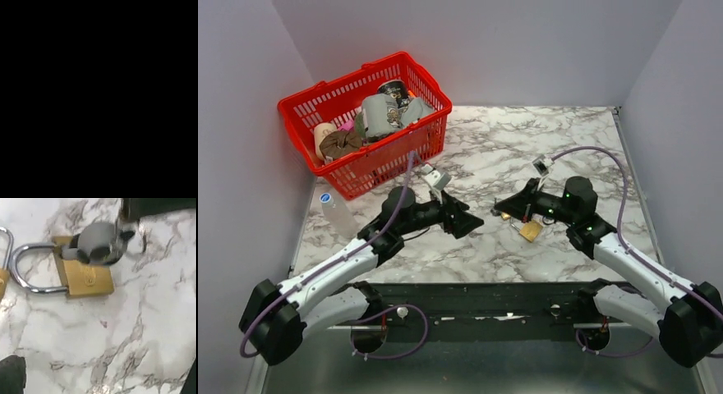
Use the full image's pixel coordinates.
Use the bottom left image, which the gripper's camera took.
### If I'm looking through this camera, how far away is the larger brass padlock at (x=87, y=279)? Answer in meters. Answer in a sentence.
Measured from the camera, the larger brass padlock at (x=87, y=279) is 0.376 meters away.

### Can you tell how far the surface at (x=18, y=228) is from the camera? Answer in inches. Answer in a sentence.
The range from the camera to the surface at (x=18, y=228) is 15.3 inches.

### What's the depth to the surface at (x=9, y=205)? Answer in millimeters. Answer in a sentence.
From the viewpoint of this photo, the surface at (x=9, y=205) is 396 millimeters away.

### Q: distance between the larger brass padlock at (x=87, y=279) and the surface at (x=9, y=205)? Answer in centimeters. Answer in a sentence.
Going straight from the larger brass padlock at (x=87, y=279) to the surface at (x=9, y=205) covers 11.1 centimeters.

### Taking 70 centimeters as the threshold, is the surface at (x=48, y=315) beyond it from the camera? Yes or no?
no

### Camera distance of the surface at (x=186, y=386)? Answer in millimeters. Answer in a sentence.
Seen from the camera, the surface at (x=186, y=386) lies at a depth of 390 millimeters.

